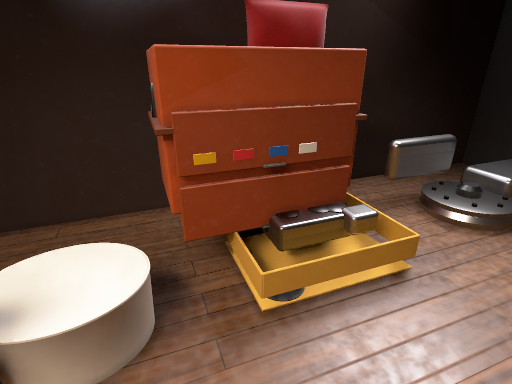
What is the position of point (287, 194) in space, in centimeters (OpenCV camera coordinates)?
(16.3, 1.3, 157.1)

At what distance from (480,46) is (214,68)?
295.0cm

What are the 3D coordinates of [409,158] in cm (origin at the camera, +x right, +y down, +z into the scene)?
(114.6, -25.0, 226.1)

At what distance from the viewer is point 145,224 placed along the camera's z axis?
207.7 cm

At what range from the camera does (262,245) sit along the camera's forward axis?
5.837 ft

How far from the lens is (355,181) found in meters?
2.842

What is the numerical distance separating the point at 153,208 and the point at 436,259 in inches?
74.80

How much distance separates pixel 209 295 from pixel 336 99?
44.71 inches

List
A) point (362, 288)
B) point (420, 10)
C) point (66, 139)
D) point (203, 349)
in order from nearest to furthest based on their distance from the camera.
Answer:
point (203, 349) < point (362, 288) < point (66, 139) < point (420, 10)

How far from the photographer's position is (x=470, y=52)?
9.367 feet

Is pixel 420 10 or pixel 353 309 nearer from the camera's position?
pixel 353 309

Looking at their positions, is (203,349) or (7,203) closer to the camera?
(203,349)

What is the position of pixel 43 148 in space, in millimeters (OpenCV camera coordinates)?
(-1328, -272, 1893)

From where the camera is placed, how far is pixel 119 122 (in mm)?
1995

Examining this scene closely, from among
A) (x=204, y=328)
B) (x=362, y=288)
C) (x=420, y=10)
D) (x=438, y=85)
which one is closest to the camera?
(x=204, y=328)

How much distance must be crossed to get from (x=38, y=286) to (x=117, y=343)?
13.95 inches

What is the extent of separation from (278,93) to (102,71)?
1184 millimetres

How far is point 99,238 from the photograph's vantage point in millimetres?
1909

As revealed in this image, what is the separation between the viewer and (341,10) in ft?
7.418

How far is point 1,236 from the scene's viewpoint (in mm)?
1933

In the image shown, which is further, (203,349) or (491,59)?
(491,59)

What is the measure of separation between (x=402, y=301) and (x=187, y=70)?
1.386 m

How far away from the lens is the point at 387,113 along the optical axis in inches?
108.75
